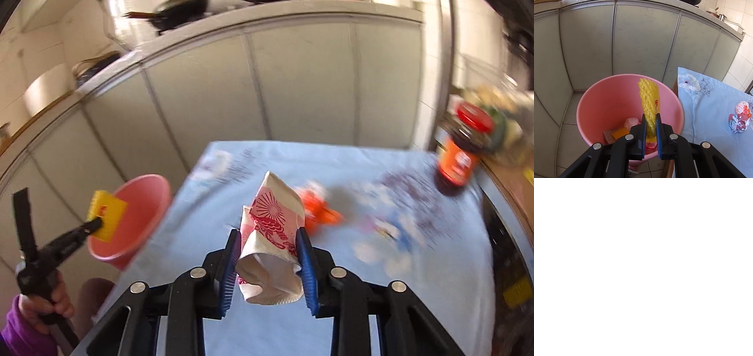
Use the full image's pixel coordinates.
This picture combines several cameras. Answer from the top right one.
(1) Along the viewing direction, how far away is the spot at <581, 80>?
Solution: Close to 73.3 centimetres.
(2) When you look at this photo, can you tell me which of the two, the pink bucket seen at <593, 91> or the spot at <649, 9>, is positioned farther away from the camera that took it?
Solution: The farther one is the spot at <649, 9>.
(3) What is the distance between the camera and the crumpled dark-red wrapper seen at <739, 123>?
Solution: It's 16.8 centimetres away.
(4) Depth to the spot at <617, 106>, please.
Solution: Looks like 33.7 centimetres.
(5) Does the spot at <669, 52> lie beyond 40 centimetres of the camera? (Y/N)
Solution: Y
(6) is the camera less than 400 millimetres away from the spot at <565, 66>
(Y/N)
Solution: N
